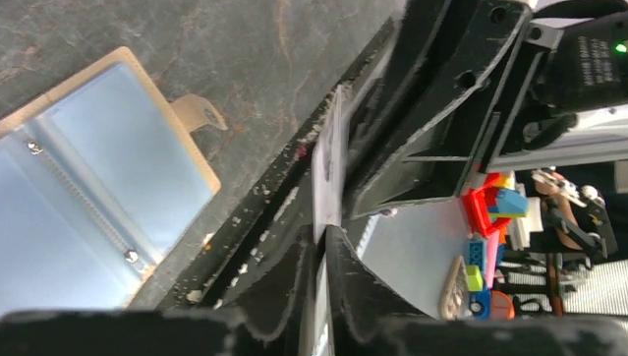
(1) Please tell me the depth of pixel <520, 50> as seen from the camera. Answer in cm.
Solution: Somewhere near 20.9 centimetres.
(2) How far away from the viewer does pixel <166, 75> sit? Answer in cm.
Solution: Its depth is about 26.5 centimetres.
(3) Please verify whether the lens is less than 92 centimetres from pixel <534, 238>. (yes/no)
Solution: no
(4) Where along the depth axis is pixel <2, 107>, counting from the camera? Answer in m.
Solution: Around 0.188 metres.
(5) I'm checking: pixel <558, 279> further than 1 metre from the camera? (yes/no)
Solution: yes
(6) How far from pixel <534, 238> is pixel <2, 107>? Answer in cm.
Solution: Close to 161.2 centimetres.
